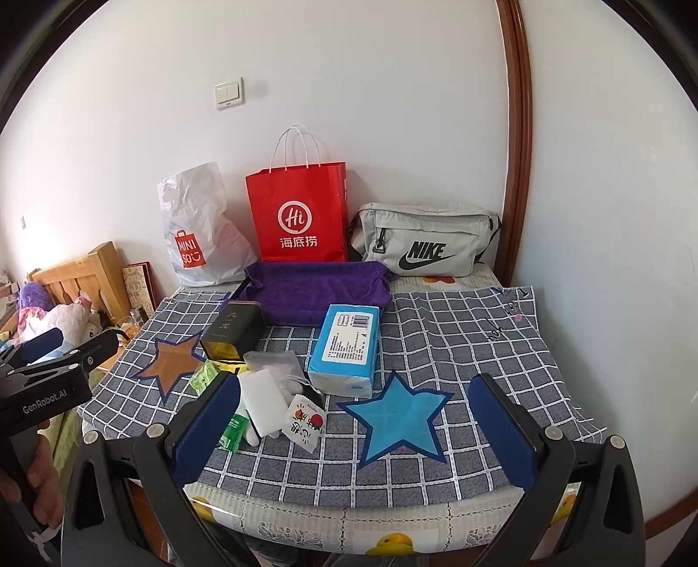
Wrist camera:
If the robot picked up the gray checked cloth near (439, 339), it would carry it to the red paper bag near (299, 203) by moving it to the left in the frame.
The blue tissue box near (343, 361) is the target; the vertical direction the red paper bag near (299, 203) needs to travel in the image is down.
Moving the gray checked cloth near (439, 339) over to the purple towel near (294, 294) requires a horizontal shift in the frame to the left.
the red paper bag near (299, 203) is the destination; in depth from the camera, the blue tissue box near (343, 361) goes farther
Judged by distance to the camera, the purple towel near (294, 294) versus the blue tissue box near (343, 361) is farther.
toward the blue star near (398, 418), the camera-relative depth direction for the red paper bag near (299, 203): closer
